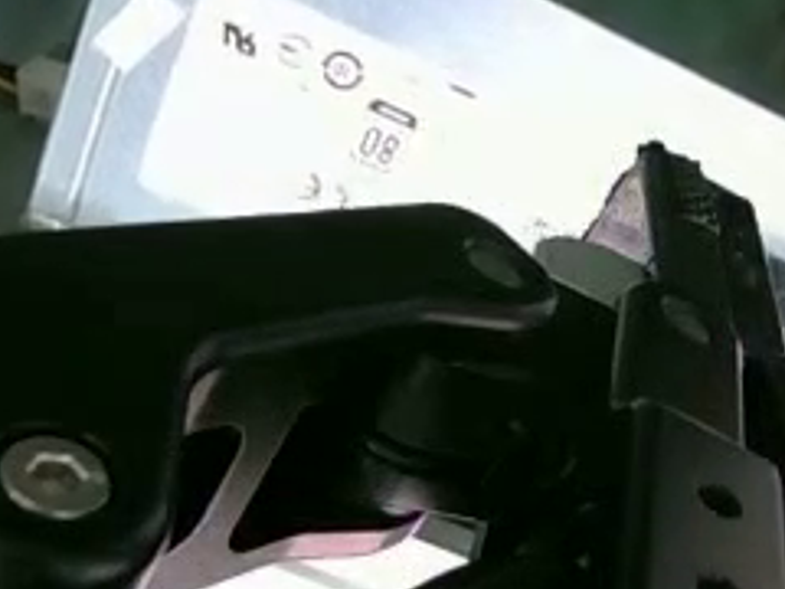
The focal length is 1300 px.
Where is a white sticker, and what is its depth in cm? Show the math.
Location: (292, 112)
Edge pixels: (170, 75), (444, 173)
Apparent size = sqrt((444 - 170)**2 + (173 - 75)**2) = 291 px
Physical size ~ 4.8 cm
Distance = focal length * physical size / apparent size = 1300 * 4.8 / 291 = 21.4 cm
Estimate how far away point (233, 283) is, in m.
0.097
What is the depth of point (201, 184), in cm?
22.3
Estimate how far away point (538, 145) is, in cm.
21.7
